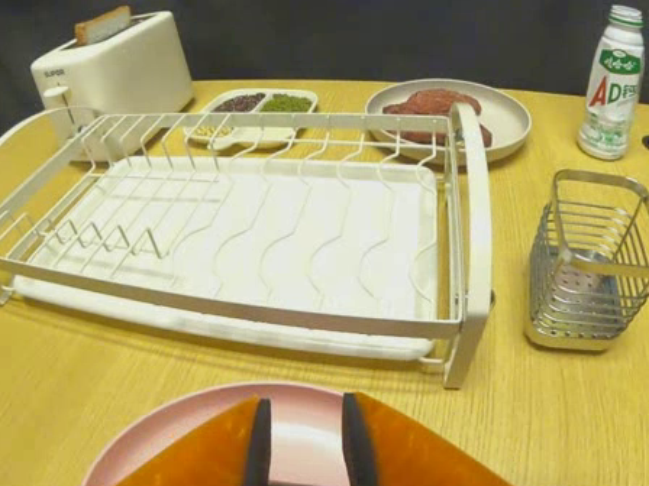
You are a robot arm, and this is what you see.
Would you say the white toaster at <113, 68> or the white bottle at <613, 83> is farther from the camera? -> The white toaster.
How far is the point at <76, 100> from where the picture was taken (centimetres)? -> About 46.0 centimetres.
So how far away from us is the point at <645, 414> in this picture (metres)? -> About 0.225 metres.
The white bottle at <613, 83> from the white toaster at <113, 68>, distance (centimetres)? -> About 54.9 centimetres.
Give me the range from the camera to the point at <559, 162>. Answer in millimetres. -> About 473 millimetres.
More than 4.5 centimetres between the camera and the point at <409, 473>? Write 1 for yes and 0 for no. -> 1
